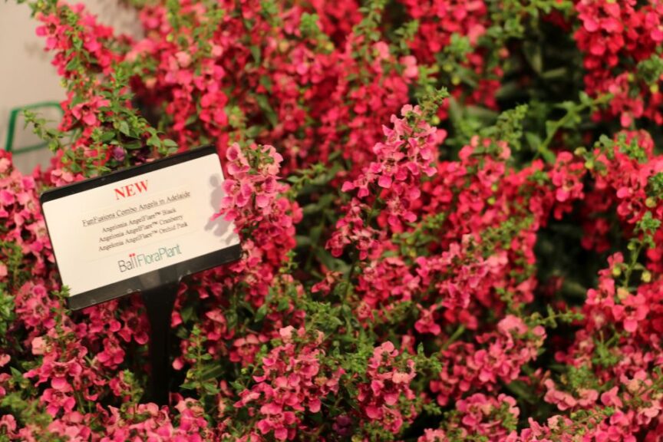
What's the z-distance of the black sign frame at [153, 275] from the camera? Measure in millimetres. Close to 868mm.
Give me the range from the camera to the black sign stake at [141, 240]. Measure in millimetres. Its depth is about 866mm.
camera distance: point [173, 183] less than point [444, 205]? yes
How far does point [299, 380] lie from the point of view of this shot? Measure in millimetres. 839mm from the camera.
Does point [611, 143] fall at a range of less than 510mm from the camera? no
